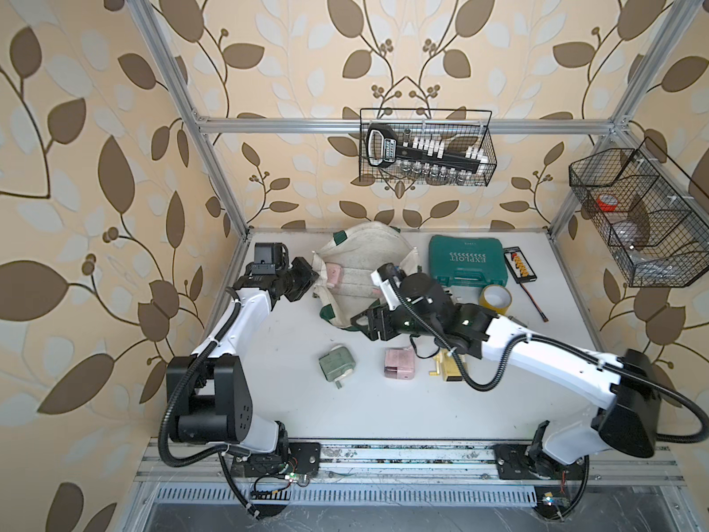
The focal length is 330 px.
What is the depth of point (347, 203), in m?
1.161
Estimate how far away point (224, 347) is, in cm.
47.2
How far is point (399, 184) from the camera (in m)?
1.096
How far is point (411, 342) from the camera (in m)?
0.643
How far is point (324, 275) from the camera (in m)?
0.896
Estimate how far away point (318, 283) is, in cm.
86.1
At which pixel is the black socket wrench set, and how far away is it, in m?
(411, 157), 0.867 m
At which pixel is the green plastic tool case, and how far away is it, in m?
(457, 261), 1.067 m
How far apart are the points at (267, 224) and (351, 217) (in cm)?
32.6
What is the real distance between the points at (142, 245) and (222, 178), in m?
0.396
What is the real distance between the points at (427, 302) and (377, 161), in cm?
53.5
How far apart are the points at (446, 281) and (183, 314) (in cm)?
77.2
